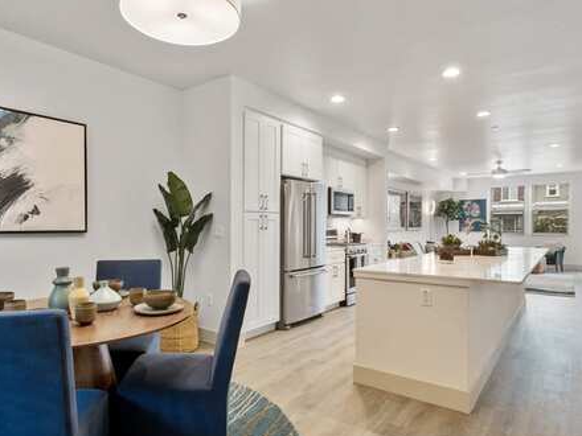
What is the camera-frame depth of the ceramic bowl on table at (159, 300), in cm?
199.1
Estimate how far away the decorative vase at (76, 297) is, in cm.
187.5
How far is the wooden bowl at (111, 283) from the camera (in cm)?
234.2
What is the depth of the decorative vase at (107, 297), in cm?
205.5
